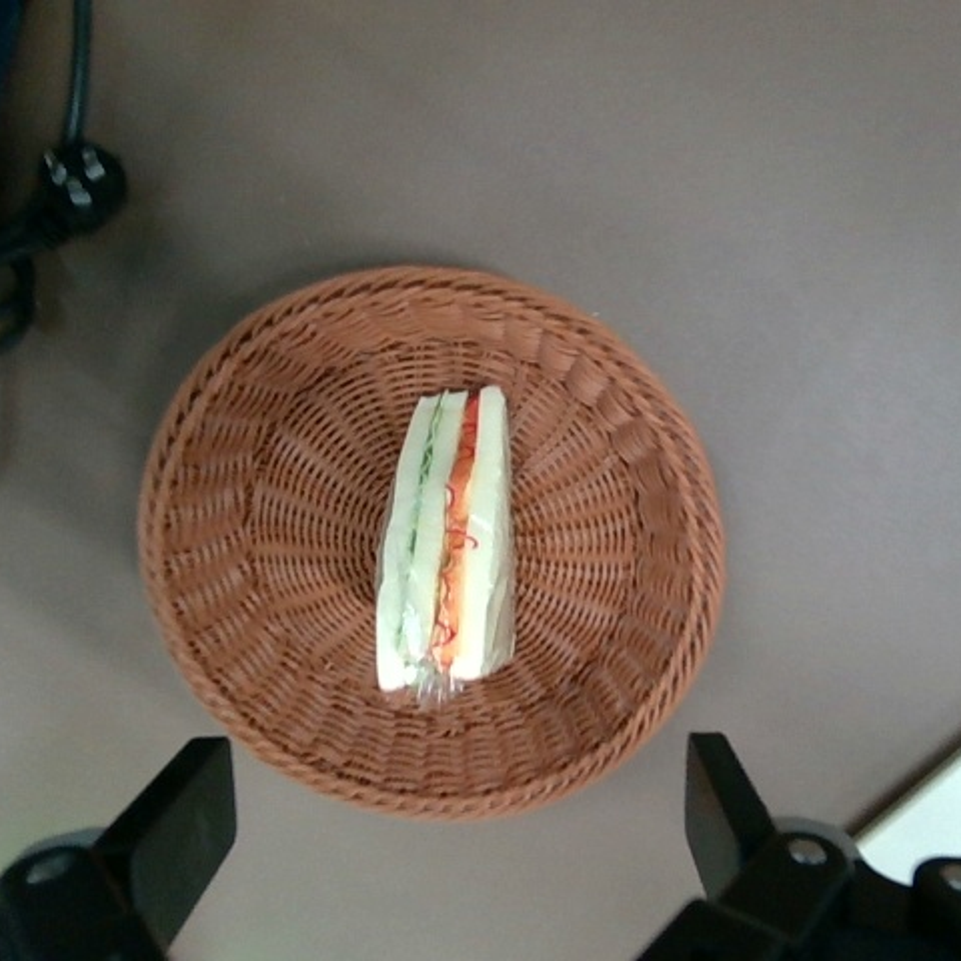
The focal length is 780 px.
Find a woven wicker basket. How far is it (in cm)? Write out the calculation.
Location: (217, 603)
Opposite edges: (139, 542), (723, 542)
Span in pixels = 723 - 139 = 584 px
Physical span ~ 29.2 cm
Depth = focal length * physical span / span in pixels = 780 * 29.2 / 584 = 39.0 cm
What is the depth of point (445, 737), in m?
0.45
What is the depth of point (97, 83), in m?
0.38
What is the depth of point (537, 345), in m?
0.38
